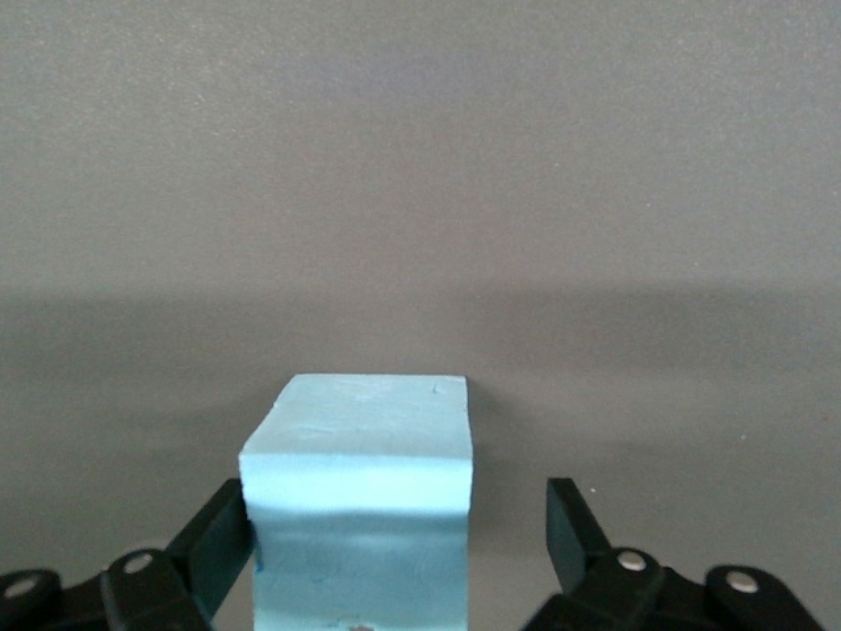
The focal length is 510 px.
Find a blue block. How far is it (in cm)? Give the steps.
Position in the image: (358, 463)
Edge pixels: (246, 502), (468, 502)
Size in pixels = 468 - 246 = 222 px
Actual size ≈ 5.8 cm
Distance from the camera = focal length · actual size / size in pixels = 510 · 5.8 / 222 = 13.3 cm
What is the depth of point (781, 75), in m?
0.162
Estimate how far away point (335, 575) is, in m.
0.135
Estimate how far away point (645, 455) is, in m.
0.194
